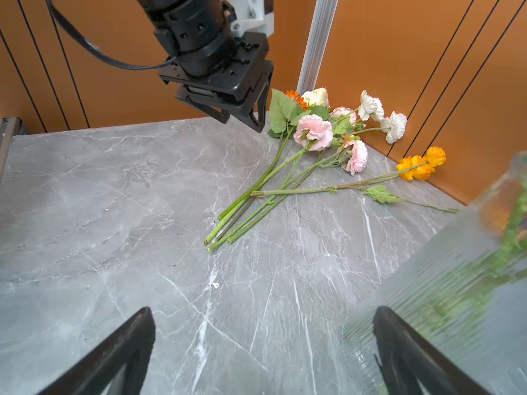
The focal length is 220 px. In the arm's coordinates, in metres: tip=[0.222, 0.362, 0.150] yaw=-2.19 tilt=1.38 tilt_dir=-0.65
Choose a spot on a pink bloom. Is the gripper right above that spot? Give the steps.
Pink bloom: pixel (314, 128)
Where the gripper would land: below the image
Offset right in the image: about 0.117 m
Offset up in the image: about 0.375 m
Image right, in the arm's axes = (cos(yaw), sin(yaw)) = (cos(-2.19), sin(-2.19)) = (-0.580, -0.814)
Image up, in the arm's axes = (-sin(yaw), cos(yaw)) = (0.814, -0.580)
Move = offset right * image right + offset up * image up = 0.117 * (-0.580, -0.814) + 0.375 * (0.814, -0.580) = (0.237, -0.313) m
Goal = tip + move = (0.222, 0.362) + (0.237, -0.313) = (0.459, 0.049) m
Length of the move = sqrt(0.237^2 + (-0.313)^2) = 0.393 m
Lined up (within 0.02 m)? 0.393 >= 0.02, so no
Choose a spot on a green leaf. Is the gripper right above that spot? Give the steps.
Green leaf: pixel (377, 192)
Where the gripper would land: below the image
Offset right in the image: about 0.241 m
Offset up in the image: about 0.280 m
Image right, in the arm's axes = (cos(yaw), sin(yaw)) = (cos(-2.19), sin(-2.19)) = (-0.580, -0.814)
Image up, in the arm's axes = (-sin(yaw), cos(yaw)) = (0.814, -0.580)
Move = offset right * image right + offset up * image up = 0.241 * (-0.580, -0.814) + 0.280 * (0.814, -0.580) = (0.088, -0.359) m
Goal = tip + move = (0.222, 0.362) + (0.088, -0.359) = (0.310, 0.003) m
Length of the move = sqrt(0.088^2 + (-0.359)^2) = 0.370 m
Lined up (within 0.02 m)? 0.370 >= 0.02, so no
